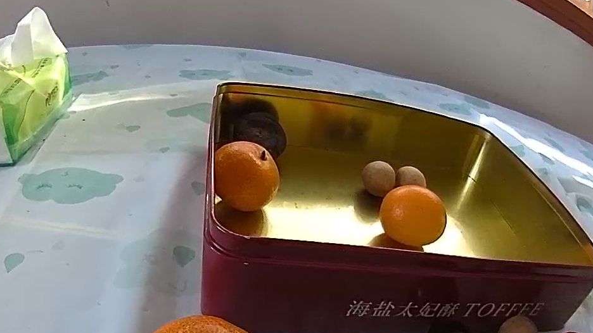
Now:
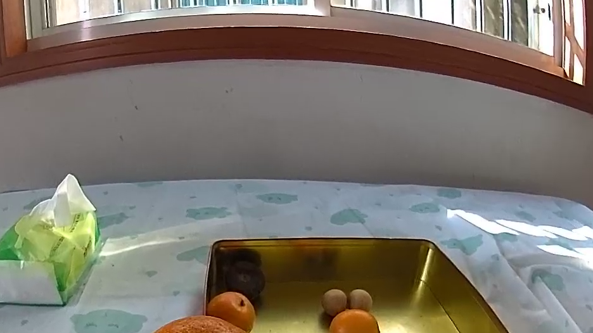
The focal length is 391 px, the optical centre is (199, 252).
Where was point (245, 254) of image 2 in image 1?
[259, 105]
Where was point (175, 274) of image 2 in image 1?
[165, 129]
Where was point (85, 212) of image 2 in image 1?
[54, 56]
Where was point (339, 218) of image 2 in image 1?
hidden
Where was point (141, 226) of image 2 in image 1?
[124, 83]
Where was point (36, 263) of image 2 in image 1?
out of view
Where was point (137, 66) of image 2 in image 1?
out of view
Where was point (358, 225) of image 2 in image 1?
hidden
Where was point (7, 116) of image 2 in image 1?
out of view
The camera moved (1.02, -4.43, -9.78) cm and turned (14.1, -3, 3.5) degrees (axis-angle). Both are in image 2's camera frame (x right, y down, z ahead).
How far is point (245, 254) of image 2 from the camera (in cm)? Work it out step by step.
In image 1: (259, 105)
Lens distortion: too large to triangulate
Estimated depth: about 38.2 cm
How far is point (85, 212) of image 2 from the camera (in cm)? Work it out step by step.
In image 1: (54, 56)
Lens distortion: too large to triangulate
Estimated depth: about 45.0 cm
